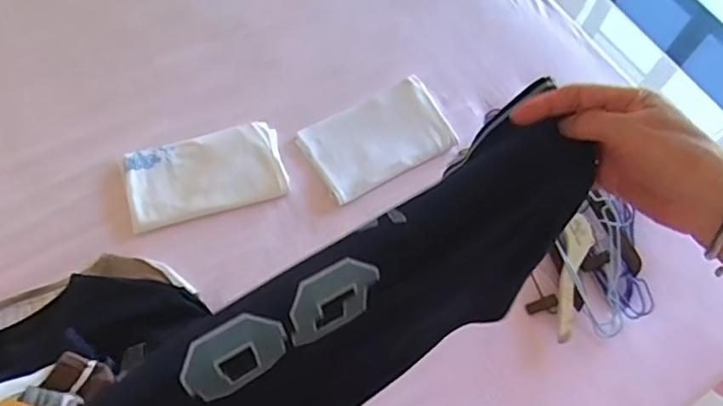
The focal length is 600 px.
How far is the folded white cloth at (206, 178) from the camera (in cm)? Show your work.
Endpoints: (127, 195), (281, 158)
Actual size ≈ 25.9 cm
Size in pixels = √((281 - 127)² + (195 - 158)²) = 158 px
Distance = focal length · actual size / size in pixels = 600 · 25.9 / 158 = 98.4 cm
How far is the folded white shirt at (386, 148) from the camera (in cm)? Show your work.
Endpoints: (315, 168), (438, 105)
Actual size ≈ 23.3 cm
Size in pixels = √((438 - 315)² + (168 - 105)²) = 138 px
Distance = focal length · actual size / size in pixels = 600 · 23.3 / 138 = 101.3 cm
